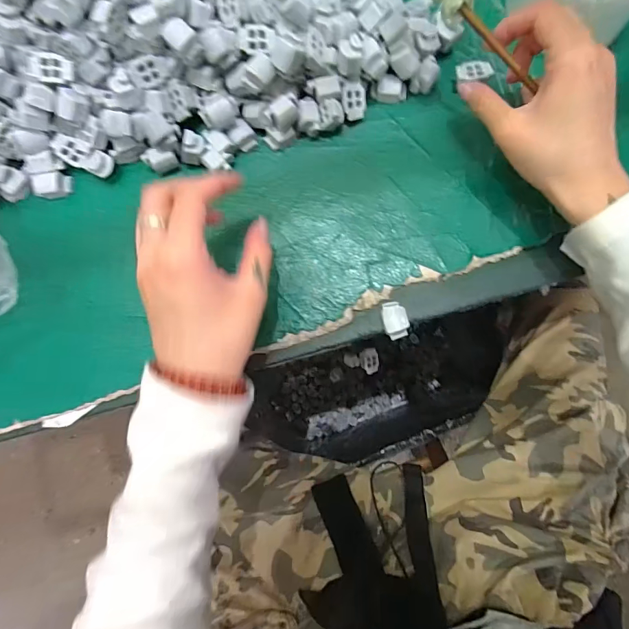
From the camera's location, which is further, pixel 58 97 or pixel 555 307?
pixel 555 307

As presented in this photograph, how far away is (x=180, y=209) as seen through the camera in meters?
0.230

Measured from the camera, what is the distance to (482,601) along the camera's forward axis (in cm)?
37.9

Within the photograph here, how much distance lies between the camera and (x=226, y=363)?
236 mm

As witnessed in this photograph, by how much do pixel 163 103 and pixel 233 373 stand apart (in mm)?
213

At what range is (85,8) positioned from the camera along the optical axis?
281 mm

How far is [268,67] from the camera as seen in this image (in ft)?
0.944

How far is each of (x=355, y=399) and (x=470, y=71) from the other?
84.6cm

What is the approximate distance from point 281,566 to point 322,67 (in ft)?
1.605

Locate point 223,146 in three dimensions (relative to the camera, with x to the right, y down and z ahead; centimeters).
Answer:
(-6.8, -12.8, 31.3)

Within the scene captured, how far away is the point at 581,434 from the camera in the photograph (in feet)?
1.486

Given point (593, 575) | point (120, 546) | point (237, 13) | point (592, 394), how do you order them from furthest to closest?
point (592, 394) > point (593, 575) > point (237, 13) > point (120, 546)

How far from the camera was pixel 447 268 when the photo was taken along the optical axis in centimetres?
30.4

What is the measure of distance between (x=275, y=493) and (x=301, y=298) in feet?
1.056

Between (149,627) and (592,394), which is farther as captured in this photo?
(592,394)

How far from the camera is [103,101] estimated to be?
0.311 meters

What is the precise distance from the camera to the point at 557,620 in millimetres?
365

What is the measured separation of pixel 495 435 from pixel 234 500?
334 mm

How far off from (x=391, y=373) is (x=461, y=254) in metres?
0.790

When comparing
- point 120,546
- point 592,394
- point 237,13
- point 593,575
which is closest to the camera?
point 120,546

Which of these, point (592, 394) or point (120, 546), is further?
point (592, 394)

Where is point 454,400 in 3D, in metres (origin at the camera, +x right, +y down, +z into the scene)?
(0.358, 0.218, 1.018)

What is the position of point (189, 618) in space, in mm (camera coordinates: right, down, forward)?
(-78, 192, 270)
